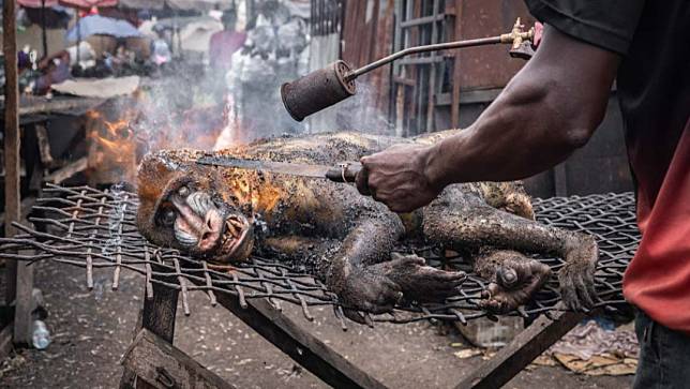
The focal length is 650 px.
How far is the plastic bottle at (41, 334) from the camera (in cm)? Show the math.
Endpoints: (41, 320), (41, 349)
True size ≈ 25.4 cm
Size in pixels = 349 - 320 = 29 px
Distance from the camera = focal length × true size / size in pixels = 650 × 25.4 / 29 = 569.3 cm
